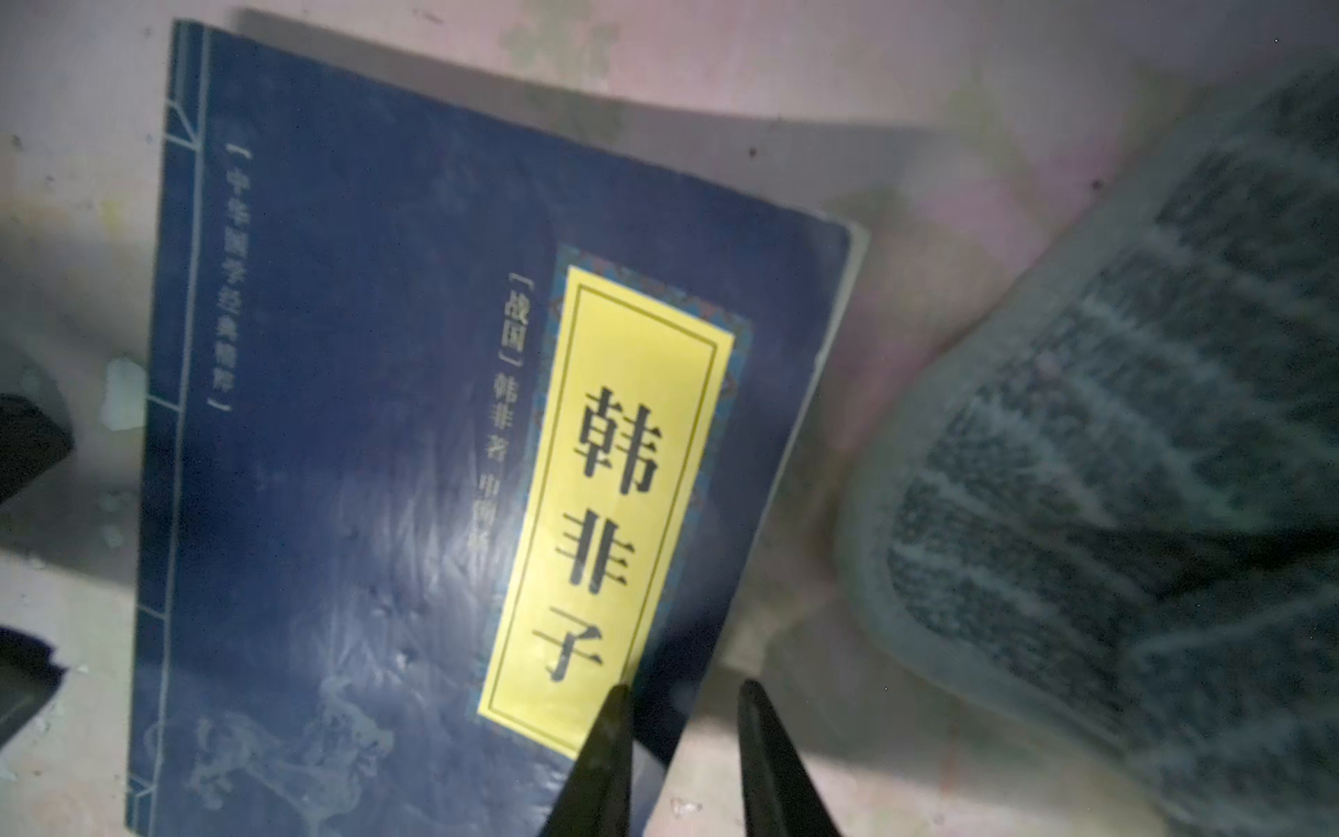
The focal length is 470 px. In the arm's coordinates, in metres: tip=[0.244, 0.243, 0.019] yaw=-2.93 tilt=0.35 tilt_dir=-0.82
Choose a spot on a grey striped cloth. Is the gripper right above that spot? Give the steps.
Grey striped cloth: at (1122, 435)
Where the gripper would land: (671, 693)
Gap right in the picture: about 0.074 m
Gap up in the picture: about 0.052 m
Picture right, in the arm's axes = (cos(yaw), sin(yaw)) = (cos(-2.93), sin(-2.93)) = (-0.978, -0.210)
Picture up, in the arm's axes = (-sin(yaw), cos(yaw)) = (0.210, -0.978)
Move = gap right * picture right + gap up * picture up = 0.074 * (-0.978, -0.210) + 0.052 * (0.210, -0.978) = (-0.061, -0.066) m
Goal = tip + move = (0.244, 0.243) + (-0.061, -0.066) = (0.183, 0.177) m
Distance to move = sqrt((-0.061)^2 + (-0.066)^2) = 0.090 m
Lined up (within 0.02 m)? 0.090 >= 0.02, so no
